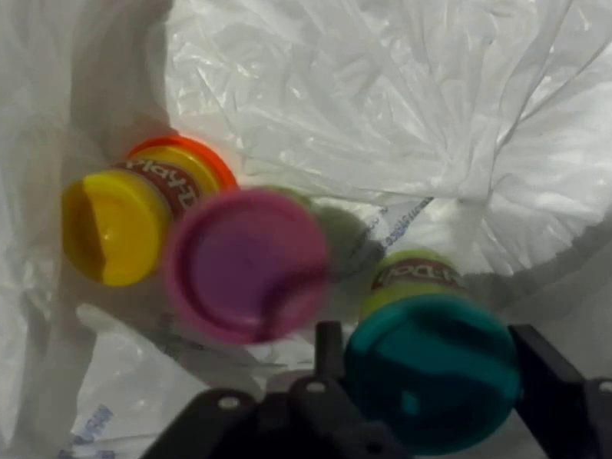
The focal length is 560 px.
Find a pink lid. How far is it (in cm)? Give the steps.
Location: (248, 248)
Opposite edges: (164, 267), (328, 267)
Size in pixels = 328 - 164 = 164 px
True size ≈ 4.8 cm
Depth = focal length * true size / size in pixels = 560 * 4.8 / 164 = 16.4 cm
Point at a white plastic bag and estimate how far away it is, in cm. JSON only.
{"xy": [484, 121], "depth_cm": 19.5}
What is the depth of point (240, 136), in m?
0.220
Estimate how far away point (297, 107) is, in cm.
21.0
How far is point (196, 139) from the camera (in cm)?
22.4
